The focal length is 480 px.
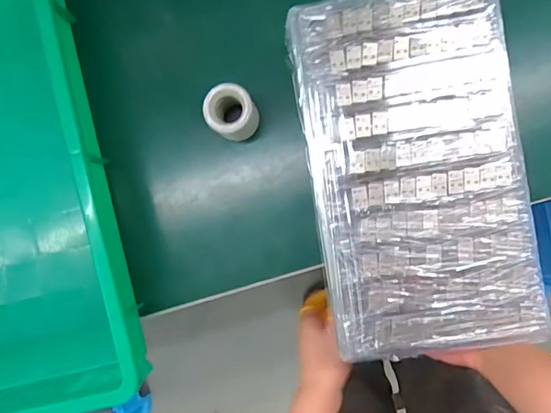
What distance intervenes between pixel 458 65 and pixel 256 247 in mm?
241

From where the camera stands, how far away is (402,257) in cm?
38.2

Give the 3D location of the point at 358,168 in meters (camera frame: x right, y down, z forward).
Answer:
(0.068, -0.031, 0.385)

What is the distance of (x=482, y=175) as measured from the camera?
377mm

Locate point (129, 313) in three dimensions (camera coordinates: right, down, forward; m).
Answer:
(-0.133, 0.099, 0.436)

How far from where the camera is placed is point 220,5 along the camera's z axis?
19.25 inches

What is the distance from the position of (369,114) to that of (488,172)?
104 mm

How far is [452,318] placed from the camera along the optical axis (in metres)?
0.38

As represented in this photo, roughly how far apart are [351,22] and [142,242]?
28.9 cm

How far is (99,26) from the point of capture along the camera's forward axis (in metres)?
0.48

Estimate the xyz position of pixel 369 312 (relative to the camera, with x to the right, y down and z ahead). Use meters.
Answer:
(0.076, 0.085, 0.383)

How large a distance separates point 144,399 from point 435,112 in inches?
44.84

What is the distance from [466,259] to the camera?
37.6 cm

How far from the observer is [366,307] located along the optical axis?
38.3cm

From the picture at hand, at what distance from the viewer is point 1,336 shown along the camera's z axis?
0.50 meters

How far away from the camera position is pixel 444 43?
37.8 centimetres

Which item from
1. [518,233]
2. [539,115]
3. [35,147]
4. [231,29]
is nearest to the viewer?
[518,233]

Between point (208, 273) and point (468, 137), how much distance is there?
0.889 ft

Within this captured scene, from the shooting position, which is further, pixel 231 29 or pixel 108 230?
pixel 231 29

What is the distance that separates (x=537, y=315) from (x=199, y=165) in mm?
324

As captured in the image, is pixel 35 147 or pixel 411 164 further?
pixel 35 147

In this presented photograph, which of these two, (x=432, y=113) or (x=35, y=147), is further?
(x=35, y=147)

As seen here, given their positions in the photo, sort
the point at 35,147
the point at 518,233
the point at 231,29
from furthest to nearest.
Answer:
the point at 35,147 → the point at 231,29 → the point at 518,233
